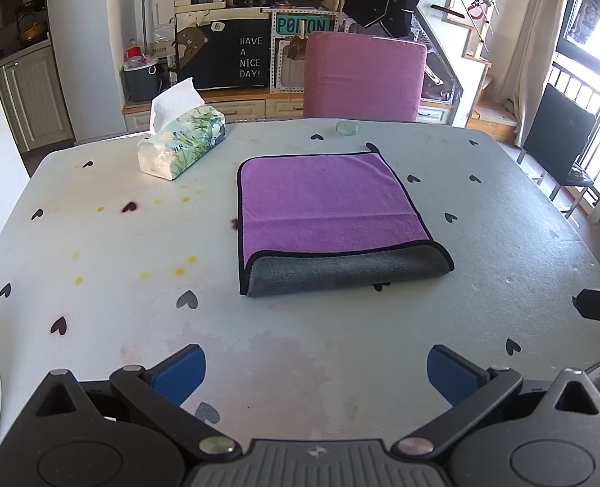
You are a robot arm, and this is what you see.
Estimate how far from the lens the small round dish at <347, 127> is. Answer in centimetres. Return JSON. Answer: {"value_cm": 73.0}
Not the pixel distance, the real one: how far is the chair at <365, 76> from the tissue pack at <182, 142>? Answer in centimetres. Return JSON. Answer: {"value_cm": 162.4}
Could you work out the distance between the spot at pixel <587, 322> and the small round dish at <347, 127>? Answer in centimetres. Return JSON. Answer: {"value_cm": 63.6}
Tell me the distance from the camera to the table at <106, 301>. Answer in centimetres. Return JSON. Answer: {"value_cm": 39.2}
I'm checking: the spot at pixel <236, 338> further than 30 centimeters from the camera? Return JSON. Answer: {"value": true}
distance from camera to the tissue pack at <182, 142>? Answer in centimetres. Return JSON. Answer: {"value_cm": 55.9}
Now determine: the chair at <365, 76> or the spot at pixel <587, 322>, which is farther from the camera? Return JSON. Answer: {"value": "chair at <365, 76>"}
From the camera, how far is the towel at <331, 216>? Answer in centimetres. Return JSON. Answer: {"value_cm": 52.4}
